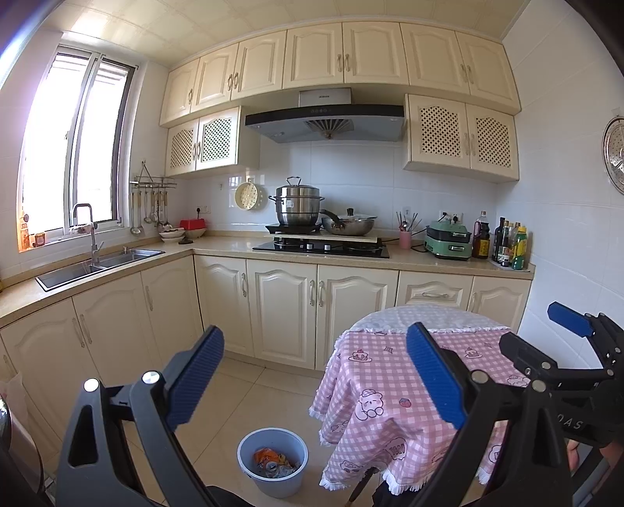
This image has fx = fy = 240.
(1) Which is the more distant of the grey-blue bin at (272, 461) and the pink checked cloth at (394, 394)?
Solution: the grey-blue bin
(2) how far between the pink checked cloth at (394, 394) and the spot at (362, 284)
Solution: 79.8cm
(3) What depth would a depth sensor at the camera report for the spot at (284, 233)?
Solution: 139.8cm
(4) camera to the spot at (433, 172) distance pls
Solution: 144.8cm
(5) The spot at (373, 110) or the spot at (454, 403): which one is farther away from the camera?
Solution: the spot at (373, 110)
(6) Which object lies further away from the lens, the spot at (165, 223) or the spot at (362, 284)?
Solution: the spot at (165, 223)
